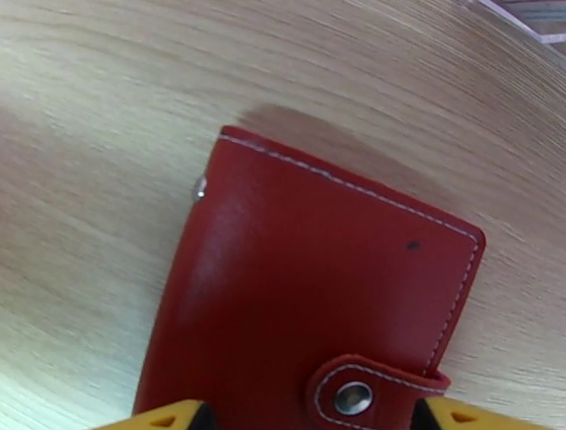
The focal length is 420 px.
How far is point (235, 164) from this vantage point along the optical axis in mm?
94

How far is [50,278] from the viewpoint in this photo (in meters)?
0.107

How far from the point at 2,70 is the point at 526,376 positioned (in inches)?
8.05

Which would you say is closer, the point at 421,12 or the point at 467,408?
the point at 467,408

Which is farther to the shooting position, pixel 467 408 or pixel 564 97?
pixel 564 97

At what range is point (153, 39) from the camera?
0.104 meters

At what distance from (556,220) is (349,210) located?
0.254ft

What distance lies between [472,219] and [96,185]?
108mm

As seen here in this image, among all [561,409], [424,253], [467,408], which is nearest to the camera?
[467,408]

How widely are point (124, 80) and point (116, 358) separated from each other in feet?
0.261

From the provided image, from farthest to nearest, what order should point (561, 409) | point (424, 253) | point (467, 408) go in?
point (561, 409)
point (424, 253)
point (467, 408)

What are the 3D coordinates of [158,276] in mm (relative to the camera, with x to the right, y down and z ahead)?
(-34, 17, 109)

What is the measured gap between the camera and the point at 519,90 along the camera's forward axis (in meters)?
0.111

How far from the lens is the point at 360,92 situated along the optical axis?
4.28 inches

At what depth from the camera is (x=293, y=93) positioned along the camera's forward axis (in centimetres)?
10.8

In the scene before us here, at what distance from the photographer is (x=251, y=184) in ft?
0.311

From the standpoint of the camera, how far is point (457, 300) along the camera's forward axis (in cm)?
10.3

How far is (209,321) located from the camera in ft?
0.317

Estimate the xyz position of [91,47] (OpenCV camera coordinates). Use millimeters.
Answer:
(-57, -48, 103)

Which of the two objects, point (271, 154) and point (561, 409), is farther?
point (561, 409)

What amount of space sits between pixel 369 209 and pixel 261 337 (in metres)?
0.040

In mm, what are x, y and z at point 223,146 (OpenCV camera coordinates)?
(-14, -16, 95)
